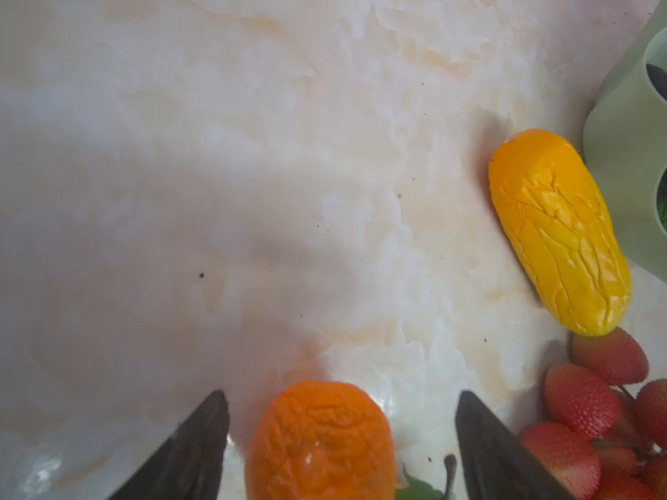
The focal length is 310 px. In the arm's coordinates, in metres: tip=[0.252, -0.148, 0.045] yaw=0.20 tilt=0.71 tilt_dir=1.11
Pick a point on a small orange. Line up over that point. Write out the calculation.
Small orange: pixel (321, 461)
Where the gripper would land: (321, 394)
Offset right in the picture ≈ -0.004 m
Offset up in the picture ≈ -0.015 m
Picture right, in the arm's axes = (cos(yaw), sin(yaw)) = (cos(0.20), sin(0.20)) = (0.980, 0.199)
Picture up, in the arm's axes = (-sin(yaw), cos(yaw)) = (-0.199, 0.980)
Move = offset right × picture right + offset up × picture up = -0.004 × (0.980, 0.199) + (-0.015) × (-0.199, 0.980) = (-0.001, -0.015) m
Target = tip + move = (0.252, -0.148) + (-0.001, -0.015) = (0.251, -0.163) m
Distance to move = √((-0.001)² + (-0.015)²) = 0.015 m
Lined up to begin with (within 0.02 m)? 0.015 < 0.02, so yes
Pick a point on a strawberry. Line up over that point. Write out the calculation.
Strawberry: pixel (581, 402)
Where the gripper would land: (321, 394)
Offset right in the picture ≈ 0.171 m
Offset up in the picture ≈ -0.038 m
Picture right, in the arm's axes = (cos(yaw), sin(yaw)) = (cos(0.20), sin(0.20)) = (0.980, 0.199)
Picture up, in the arm's axes = (-sin(yaw), cos(yaw)) = (-0.199, 0.980)
Move = offset right × picture right + offset up × picture up = 0.171 × (0.980, 0.199) + (-0.038) × (-0.199, 0.980) = (0.175, -0.003) m
Target = tip + move = (0.252, -0.148) + (0.175, -0.003) = (0.427, -0.151) m
Distance to move = √(0.175² + (-0.003)²) = 0.175 m
Lined up to begin with (within 0.02 m)? 0.175 ≥ 0.02, so no
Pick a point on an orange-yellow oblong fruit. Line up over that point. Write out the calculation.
Orange-yellow oblong fruit: pixel (548, 201)
Where the gripper would land: (321, 394)
Offset right in the picture ≈ 0.122 m
Offset up in the picture ≈ 0.069 m
Picture right, in the arm's axes = (cos(yaw), sin(yaw)) = (cos(0.20), sin(0.20)) = (0.980, 0.199)
Picture up, in the arm's axes = (-sin(yaw), cos(yaw)) = (-0.199, 0.980)
Move = offset right × picture right + offset up × picture up = 0.122 × (0.980, 0.199) + 0.069 × (-0.199, 0.980) = (0.106, 0.092) m
Target = tip + move = (0.252, -0.148) + (0.106, 0.092) = (0.358, -0.056) m
Distance to move = √(0.106² + 0.092²) = 0.140 m
Lined up to begin with (within 0.02 m)? 0.140 ≥ 0.02, so no
